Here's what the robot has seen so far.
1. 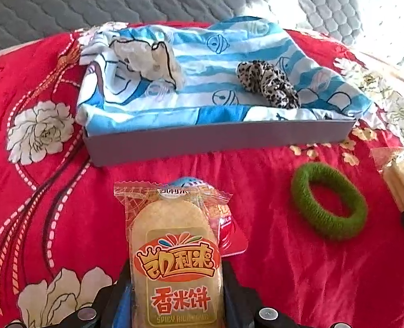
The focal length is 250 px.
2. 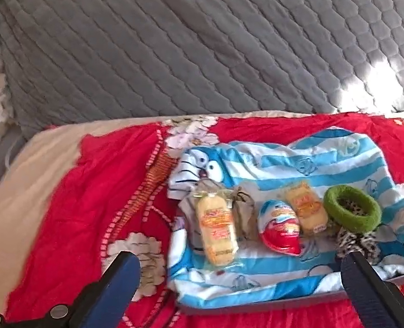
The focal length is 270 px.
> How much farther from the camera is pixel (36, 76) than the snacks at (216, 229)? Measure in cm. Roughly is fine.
27
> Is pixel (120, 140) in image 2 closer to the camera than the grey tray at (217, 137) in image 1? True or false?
False
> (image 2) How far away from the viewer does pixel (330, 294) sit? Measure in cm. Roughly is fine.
24
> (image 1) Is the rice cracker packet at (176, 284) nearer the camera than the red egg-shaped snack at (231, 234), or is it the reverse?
rice cracker packet
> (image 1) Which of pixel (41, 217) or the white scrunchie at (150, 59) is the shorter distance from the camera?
pixel (41, 217)
